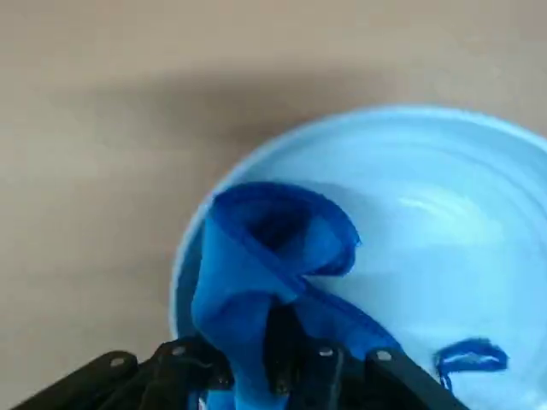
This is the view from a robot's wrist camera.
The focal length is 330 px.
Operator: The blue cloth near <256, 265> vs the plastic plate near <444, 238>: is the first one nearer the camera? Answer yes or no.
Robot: yes
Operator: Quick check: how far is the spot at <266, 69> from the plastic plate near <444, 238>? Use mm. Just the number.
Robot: 108
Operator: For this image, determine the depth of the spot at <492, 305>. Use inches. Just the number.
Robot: 5.9
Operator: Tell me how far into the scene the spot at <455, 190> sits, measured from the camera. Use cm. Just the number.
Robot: 13.8
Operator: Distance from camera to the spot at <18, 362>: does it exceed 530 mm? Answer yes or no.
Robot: no
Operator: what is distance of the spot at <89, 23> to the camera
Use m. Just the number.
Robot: 0.149
